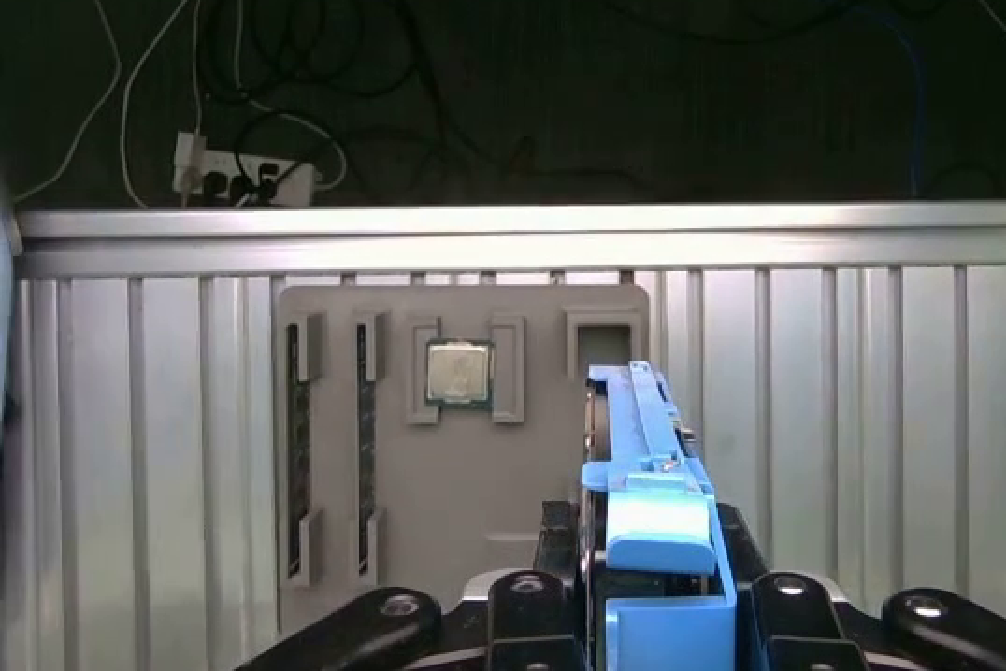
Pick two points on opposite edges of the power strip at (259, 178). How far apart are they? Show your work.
Actual size ≈ 22.0 cm
Endpoints: (175, 162), (313, 189)
Size in the image = sqrt((313 - 175)^2 + (189 - 162)^2) = 141 px
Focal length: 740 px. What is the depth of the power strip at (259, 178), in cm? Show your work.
Distance from the camera = focal length * actual size / size in the image = 740 * 22.0 / 141 = 115.5 cm
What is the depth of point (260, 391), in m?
0.417
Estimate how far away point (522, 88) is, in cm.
125.0
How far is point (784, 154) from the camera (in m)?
1.275
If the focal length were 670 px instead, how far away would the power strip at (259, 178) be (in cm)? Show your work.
Distance from the camera = focal length * actual size / size in the image = 670 * 22.0 / 141 = 104.5 cm
